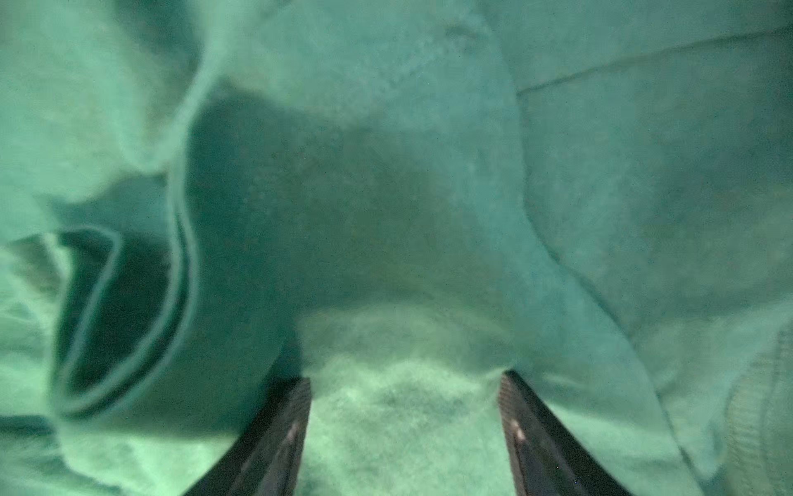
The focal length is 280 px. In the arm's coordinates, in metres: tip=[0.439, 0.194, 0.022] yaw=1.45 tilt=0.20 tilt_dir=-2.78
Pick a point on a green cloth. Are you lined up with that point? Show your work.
Green cloth: at (447, 153)
Going straight down, the gripper lands at: (395, 387)
Offset right in the picture ≈ 0.013 m
Offset up in the picture ≈ 0.073 m
Picture right, in the arm's axes = (cos(yaw), sin(yaw)) = (cos(1.45), sin(1.45)) = (0.121, 0.993)
Picture up, in the arm's axes = (-sin(yaw), cos(yaw)) = (-0.993, 0.121)
Move = offset right × picture right + offset up × picture up = 0.013 × (0.121, 0.993) + 0.073 × (-0.993, 0.121) = (-0.071, 0.022) m
Target = tip + move = (0.439, 0.194) + (-0.071, 0.022) = (0.368, 0.216) m
Distance to move = √((-0.071)² + 0.022²) = 0.074 m
Lined up (within 0.02 m)? 0.074 ≥ 0.02, so no
